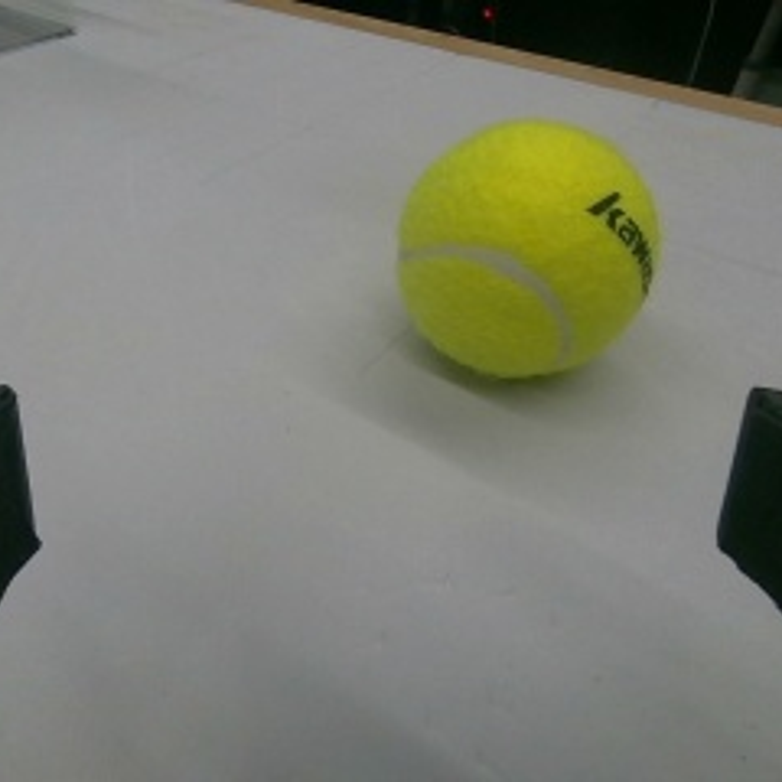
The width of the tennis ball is 2.3 inches.
